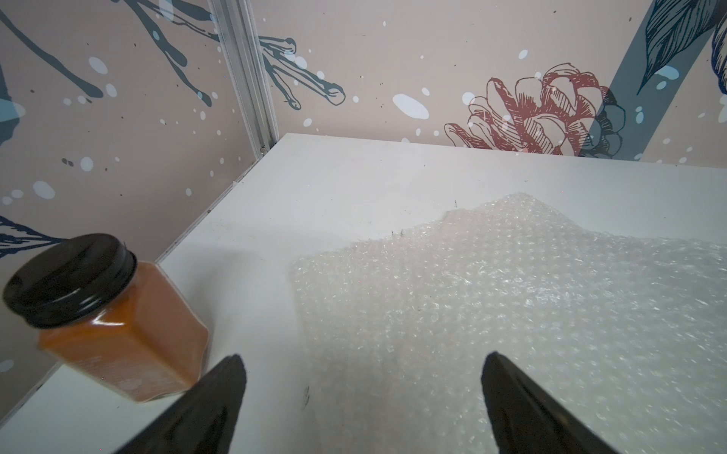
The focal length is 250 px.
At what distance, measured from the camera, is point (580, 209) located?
306 mm

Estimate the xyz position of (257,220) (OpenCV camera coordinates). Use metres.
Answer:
(-0.126, -0.004, 0.305)

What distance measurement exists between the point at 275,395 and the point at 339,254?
0.408ft

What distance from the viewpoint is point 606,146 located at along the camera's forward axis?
407 millimetres

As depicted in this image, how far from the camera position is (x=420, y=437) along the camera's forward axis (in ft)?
0.502

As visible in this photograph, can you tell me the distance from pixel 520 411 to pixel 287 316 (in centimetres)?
17.7

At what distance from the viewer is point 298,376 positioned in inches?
7.09

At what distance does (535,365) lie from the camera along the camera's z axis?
18.0 centimetres

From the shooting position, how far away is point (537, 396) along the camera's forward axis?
8.0cm

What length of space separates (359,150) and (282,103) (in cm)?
17.4

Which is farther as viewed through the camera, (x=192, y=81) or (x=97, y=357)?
(x=192, y=81)

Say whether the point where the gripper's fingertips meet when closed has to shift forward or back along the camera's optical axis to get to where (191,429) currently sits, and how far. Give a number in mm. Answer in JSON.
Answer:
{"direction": "back", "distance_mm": 28}

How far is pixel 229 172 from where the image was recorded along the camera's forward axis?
43.9cm

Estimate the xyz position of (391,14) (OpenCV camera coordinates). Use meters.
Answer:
(0.042, -0.279, 0.364)

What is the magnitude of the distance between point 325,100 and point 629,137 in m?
0.490

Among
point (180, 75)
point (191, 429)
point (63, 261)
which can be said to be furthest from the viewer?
point (180, 75)

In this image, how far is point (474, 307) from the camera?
0.696 feet

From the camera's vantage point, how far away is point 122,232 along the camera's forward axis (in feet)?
0.931

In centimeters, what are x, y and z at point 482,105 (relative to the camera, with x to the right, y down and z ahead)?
(19.4, -17.7, 40.9)

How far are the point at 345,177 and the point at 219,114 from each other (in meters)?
0.228

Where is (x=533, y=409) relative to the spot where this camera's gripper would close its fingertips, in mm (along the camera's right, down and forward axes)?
(47, -2, -25)

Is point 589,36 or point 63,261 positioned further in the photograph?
point 589,36

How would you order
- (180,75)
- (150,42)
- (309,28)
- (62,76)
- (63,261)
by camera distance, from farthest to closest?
1. (309,28)
2. (180,75)
3. (150,42)
4. (62,76)
5. (63,261)

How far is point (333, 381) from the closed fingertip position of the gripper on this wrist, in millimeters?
99

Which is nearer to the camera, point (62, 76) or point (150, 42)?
point (62, 76)

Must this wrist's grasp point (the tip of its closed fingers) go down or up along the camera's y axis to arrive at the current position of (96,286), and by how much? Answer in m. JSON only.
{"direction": "up", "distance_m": 0.022}

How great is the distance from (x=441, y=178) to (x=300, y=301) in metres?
0.247
